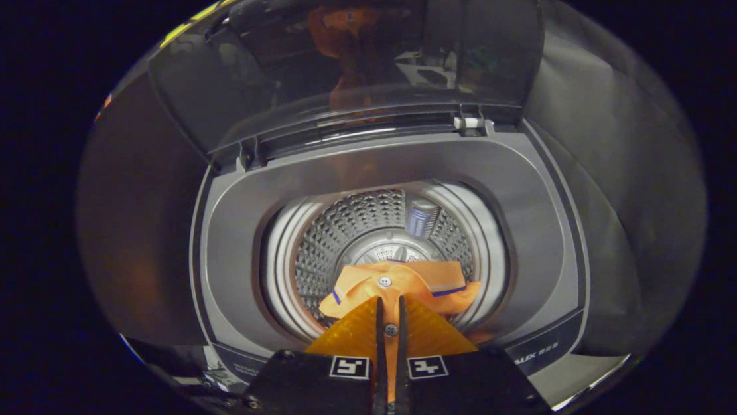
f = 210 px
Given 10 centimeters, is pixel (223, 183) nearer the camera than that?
No.
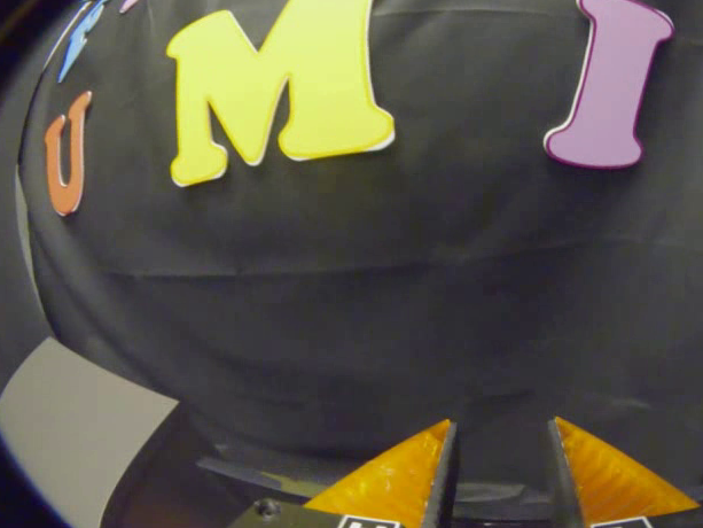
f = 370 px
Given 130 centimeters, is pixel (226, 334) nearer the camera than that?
Yes.
